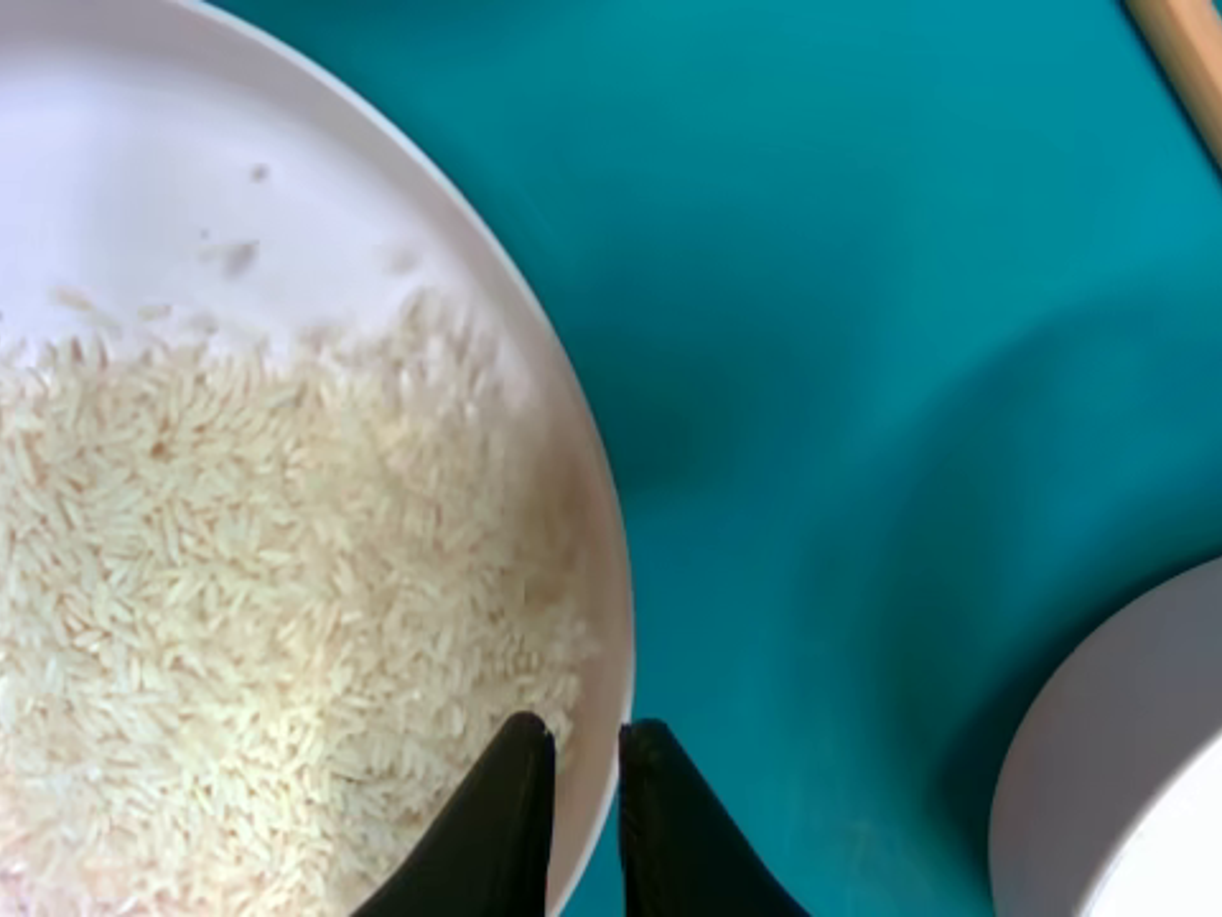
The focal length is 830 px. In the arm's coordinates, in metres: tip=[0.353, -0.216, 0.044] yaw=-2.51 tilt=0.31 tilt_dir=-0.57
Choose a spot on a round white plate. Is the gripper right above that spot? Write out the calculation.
Round white plate: at (39, 151)
Going straight down, the gripper lands at: (604, 652)
Error right in the image ≈ -0.087 m
Error up in the image ≈ 0.074 m
Image right, in the arm's axes = (cos(yaw), sin(yaw)) = (cos(-2.51), sin(-2.51)) = (-0.807, -0.590)
Image up, in the arm's axes = (-sin(yaw), cos(yaw)) = (0.590, -0.807)
Move = error right * image right + error up * image up = -0.087 * (-0.807, -0.590) + 0.074 * (0.590, -0.807) = (0.114, -0.008) m
Target = tip + move = (0.353, -0.216) + (0.114, -0.008) = (0.467, -0.224) m
Length of the move = sqrt(0.114^2 + (-0.008)^2) = 0.114 m
Lined up (within 0.02 m)? 0.114 >= 0.02, so no
